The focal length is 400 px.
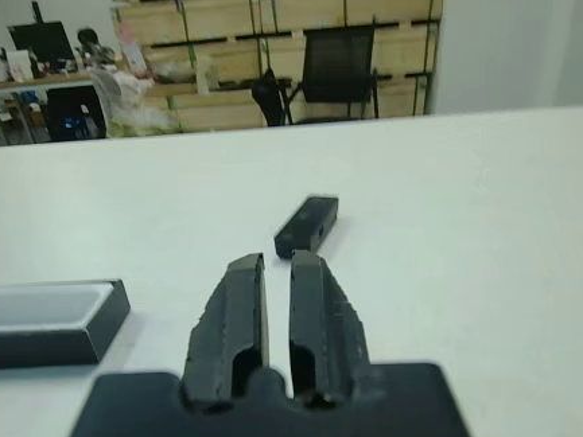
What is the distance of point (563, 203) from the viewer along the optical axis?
0.363 meters

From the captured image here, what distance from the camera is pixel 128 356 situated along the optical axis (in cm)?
21.9

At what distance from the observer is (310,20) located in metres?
2.716

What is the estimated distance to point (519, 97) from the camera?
2271 mm

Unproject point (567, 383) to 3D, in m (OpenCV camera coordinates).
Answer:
(0.131, 0.078, 0.183)

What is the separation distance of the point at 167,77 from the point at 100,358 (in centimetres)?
270.6

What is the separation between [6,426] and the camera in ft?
0.588

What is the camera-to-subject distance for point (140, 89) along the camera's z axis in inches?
95.68

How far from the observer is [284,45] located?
2766 millimetres

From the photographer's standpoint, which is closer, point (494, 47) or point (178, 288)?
point (178, 288)

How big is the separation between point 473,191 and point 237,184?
25.0cm

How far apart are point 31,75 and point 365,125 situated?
309.1 cm

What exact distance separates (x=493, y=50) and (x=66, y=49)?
9.414 feet

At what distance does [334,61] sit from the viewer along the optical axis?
227.6cm

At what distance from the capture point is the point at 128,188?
1.595 feet

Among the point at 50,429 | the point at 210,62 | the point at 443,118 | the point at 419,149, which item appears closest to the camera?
the point at 50,429

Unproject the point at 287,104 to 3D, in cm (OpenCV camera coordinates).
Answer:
(-2.4, -61.0, 228.1)

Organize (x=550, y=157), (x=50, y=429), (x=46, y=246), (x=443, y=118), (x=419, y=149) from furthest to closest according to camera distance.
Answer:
1. (x=443, y=118)
2. (x=419, y=149)
3. (x=550, y=157)
4. (x=46, y=246)
5. (x=50, y=429)

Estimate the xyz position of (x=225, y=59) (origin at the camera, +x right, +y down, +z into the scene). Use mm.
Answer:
(-417, -982, 2669)

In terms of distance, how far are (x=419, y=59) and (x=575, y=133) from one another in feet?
7.499

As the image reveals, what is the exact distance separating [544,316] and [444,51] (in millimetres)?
2449

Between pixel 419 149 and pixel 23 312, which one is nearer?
pixel 23 312

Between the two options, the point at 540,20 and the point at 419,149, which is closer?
the point at 419,149
